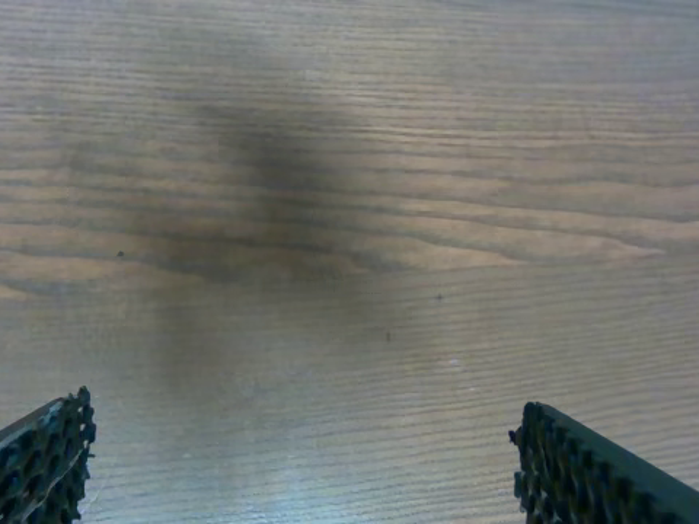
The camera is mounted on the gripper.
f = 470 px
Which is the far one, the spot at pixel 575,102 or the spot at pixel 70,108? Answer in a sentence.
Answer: Between the spot at pixel 575,102 and the spot at pixel 70,108, the object deeper in the scene is the spot at pixel 575,102.
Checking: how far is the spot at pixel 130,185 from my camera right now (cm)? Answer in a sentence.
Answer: From the lens, the spot at pixel 130,185 is about 24.6 cm away.
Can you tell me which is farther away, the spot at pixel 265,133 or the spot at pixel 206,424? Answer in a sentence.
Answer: Of the two, the spot at pixel 265,133 and the spot at pixel 206,424, the farther is the spot at pixel 265,133.
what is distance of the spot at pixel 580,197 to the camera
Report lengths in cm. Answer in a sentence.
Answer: The spot at pixel 580,197 lies at roughly 31.8 cm from the camera.
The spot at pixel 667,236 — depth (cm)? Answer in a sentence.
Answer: The depth of the spot at pixel 667,236 is 32.5 cm.
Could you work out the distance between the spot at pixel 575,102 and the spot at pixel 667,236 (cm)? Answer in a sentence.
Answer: Taking depth into account, the spot at pixel 575,102 and the spot at pixel 667,236 are 10.9 cm apart.
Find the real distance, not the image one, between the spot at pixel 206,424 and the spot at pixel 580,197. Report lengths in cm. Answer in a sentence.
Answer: Measured point to point, the spot at pixel 206,424 and the spot at pixel 580,197 are 26.7 cm apart.
